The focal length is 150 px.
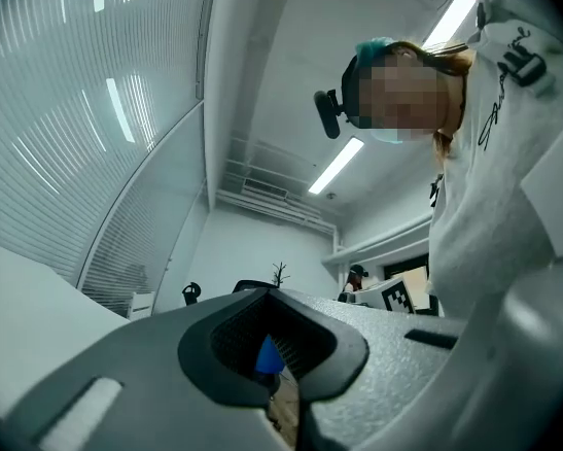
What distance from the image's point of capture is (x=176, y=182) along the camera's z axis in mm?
1152

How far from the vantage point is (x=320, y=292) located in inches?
129.65

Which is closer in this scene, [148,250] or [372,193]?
[148,250]

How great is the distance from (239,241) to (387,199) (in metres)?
3.019

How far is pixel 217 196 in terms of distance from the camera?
3.047m

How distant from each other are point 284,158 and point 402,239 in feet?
7.971

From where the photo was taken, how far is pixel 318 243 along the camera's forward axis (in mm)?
3846

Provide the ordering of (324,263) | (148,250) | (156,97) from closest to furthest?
(156,97)
(148,250)
(324,263)

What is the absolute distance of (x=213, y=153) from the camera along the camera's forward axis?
1862mm

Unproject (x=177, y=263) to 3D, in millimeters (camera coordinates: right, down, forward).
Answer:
(-1307, 502, 1717)

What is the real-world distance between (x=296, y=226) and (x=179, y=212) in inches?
110.13

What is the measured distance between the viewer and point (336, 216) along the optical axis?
392.9cm

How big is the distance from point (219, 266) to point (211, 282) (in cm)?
33.6

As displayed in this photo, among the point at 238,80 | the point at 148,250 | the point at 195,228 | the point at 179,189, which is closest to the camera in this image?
the point at 148,250

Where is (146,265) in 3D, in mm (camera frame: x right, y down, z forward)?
(-1057, 340, 971)

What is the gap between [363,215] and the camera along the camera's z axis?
10.381ft

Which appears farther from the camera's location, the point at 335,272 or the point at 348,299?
the point at 335,272

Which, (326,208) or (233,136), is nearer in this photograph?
(233,136)

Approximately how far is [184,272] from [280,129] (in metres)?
2.781

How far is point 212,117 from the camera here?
1340 millimetres

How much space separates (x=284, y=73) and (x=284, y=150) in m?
1.293

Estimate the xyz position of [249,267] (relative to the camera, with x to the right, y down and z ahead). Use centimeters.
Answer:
(-61.4, 82.1, 295.6)

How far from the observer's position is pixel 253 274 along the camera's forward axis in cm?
292.2
